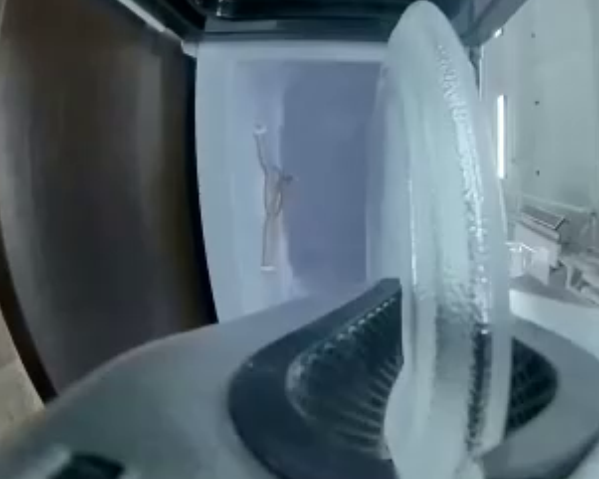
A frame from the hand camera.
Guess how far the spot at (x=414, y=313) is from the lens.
10.6 centimeters
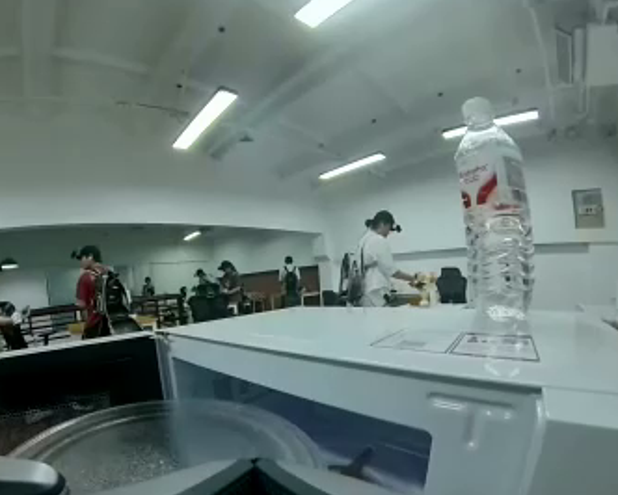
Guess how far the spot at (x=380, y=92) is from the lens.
383.9 centimeters
